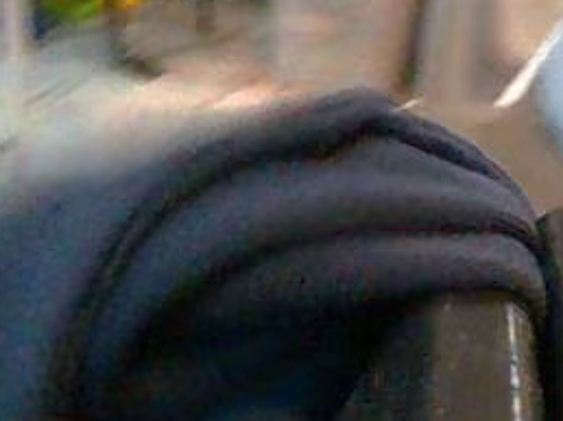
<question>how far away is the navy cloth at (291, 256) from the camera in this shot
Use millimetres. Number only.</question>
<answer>77</answer>
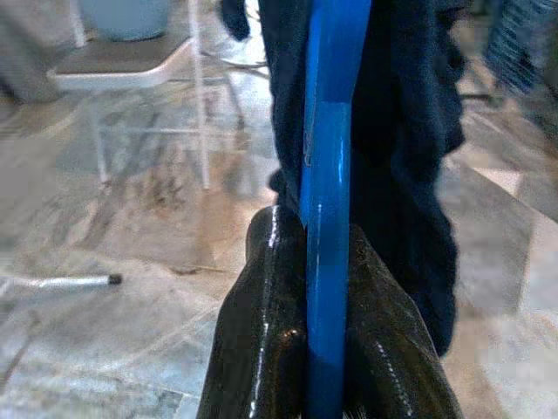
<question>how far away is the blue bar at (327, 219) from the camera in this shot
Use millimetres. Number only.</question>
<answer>62</answer>
